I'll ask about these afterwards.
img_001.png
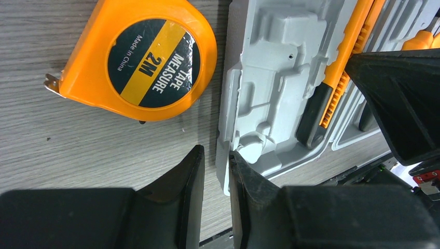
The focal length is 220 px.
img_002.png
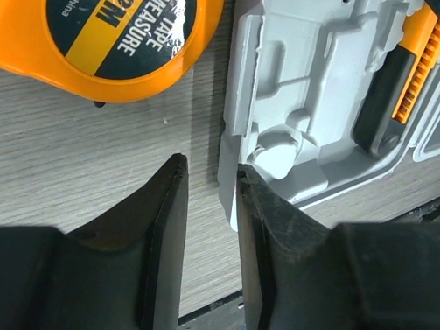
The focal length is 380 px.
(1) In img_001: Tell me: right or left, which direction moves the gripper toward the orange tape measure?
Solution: Left.
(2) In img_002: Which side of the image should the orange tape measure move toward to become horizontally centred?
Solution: Right.
